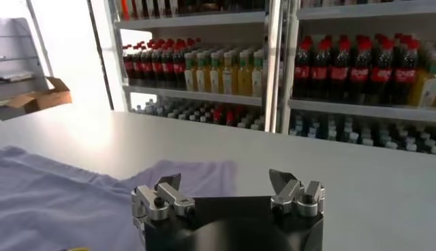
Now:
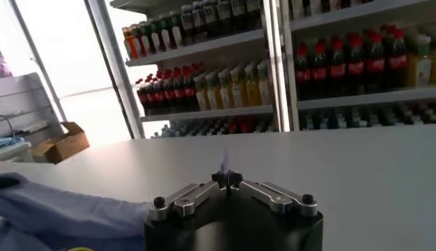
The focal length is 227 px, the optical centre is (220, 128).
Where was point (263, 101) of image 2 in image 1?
[254, 92]
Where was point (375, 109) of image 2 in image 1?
[369, 123]
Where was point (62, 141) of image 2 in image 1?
[44, 96]
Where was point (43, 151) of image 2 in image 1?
[22, 103]
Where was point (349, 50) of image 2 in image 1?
[356, 54]
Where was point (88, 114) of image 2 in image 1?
[76, 73]
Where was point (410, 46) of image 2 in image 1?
[423, 61]
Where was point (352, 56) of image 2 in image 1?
[357, 61]
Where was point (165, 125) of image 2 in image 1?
[151, 100]
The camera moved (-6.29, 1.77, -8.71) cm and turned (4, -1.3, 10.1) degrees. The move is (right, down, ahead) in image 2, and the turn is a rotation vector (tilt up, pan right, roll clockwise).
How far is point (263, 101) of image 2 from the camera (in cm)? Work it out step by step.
In image 1: (254, 92)
Lens distortion: small
Corrected for the turn = (254, 92) rotated by (-4, 1.3, -10.1) degrees = (253, 102)
Disparity in x = 253 - 263 = -10 px
Pixels from centre = 253 - 220 = 33 px
Depth = (focal length * move right - pixels from centre * move ahead) / disparity = (227 * (-6.29) - 33 * (-8.71)) / (-10) = (-1427.83 - (-287.43)) / (-10) = -1140.4 / (-10) = 114.0 cm
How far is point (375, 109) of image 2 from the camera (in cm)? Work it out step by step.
In image 1: (369, 123)
Lens distortion: small
Corrected for the turn = (369, 123) rotated by (-4, 1.3, -10.1) degrees = (374, 112)
Disparity in y = 112 - 109 = 3 px, too small to triangulate
Estimated depth ≈ 115.0 cm
